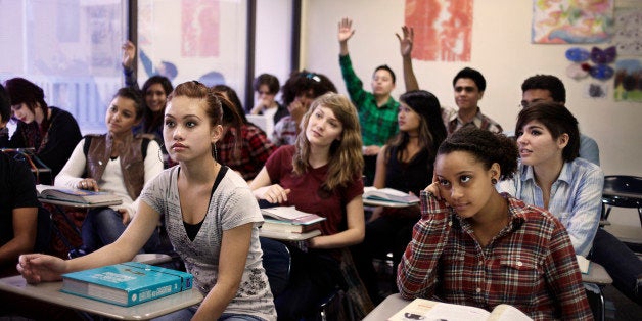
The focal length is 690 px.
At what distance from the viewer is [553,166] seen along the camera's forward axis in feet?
9.91

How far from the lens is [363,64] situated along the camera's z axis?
22.9ft

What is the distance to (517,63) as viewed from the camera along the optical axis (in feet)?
20.4

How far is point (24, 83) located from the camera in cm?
420

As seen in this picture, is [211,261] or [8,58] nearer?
[211,261]

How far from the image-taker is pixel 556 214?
9.78ft

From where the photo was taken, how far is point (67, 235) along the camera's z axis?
394 centimetres

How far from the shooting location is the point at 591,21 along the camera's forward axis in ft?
19.4

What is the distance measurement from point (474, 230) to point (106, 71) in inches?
153

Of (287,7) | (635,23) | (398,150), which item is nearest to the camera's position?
(398,150)

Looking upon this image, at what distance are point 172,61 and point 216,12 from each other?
787 millimetres

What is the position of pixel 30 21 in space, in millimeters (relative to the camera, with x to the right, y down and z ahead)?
(-1953, -930, 4660)

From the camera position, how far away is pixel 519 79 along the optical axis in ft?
20.4

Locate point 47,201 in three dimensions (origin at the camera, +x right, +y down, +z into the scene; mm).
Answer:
(-1298, 196, 3293)

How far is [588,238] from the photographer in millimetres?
2840

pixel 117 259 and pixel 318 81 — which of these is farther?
pixel 318 81

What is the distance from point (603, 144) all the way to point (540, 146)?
3.32 meters

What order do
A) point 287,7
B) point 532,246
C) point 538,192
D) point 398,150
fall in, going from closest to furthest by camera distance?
point 532,246
point 538,192
point 398,150
point 287,7

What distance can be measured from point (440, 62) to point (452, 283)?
15.8ft

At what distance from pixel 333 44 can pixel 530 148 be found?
14.6 feet

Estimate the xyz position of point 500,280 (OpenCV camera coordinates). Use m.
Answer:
(0.51, 0.34, 1.96)

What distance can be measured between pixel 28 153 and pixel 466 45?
4.04 m

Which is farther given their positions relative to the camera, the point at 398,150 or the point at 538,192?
the point at 398,150
